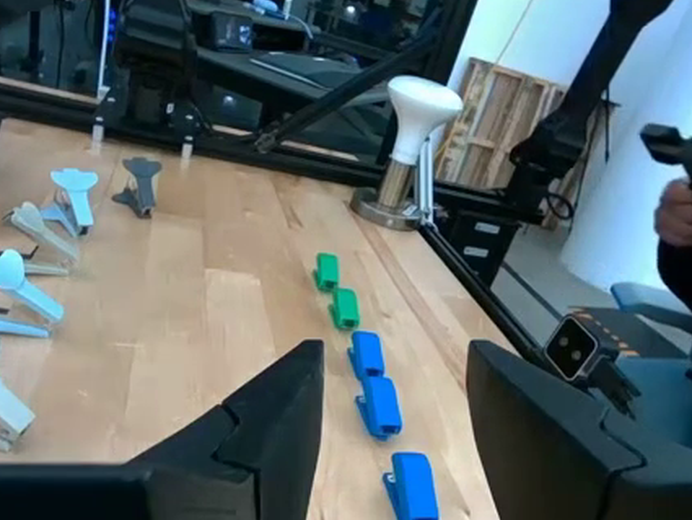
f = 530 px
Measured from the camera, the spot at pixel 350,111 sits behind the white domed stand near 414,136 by 19.3 cm.
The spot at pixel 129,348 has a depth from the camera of 34.7 cm.
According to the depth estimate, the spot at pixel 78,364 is 32.0 cm from the camera.
